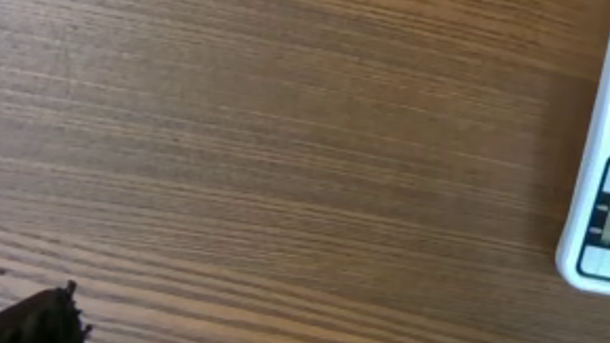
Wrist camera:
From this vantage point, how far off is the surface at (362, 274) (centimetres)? 30.5 centimetres.
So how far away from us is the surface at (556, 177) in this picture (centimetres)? 29.7 centimetres.
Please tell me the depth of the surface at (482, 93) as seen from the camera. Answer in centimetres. 29.3 centimetres.
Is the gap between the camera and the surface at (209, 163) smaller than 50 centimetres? Yes.
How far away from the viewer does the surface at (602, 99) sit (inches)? 10.8 inches.
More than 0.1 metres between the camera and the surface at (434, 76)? Yes.
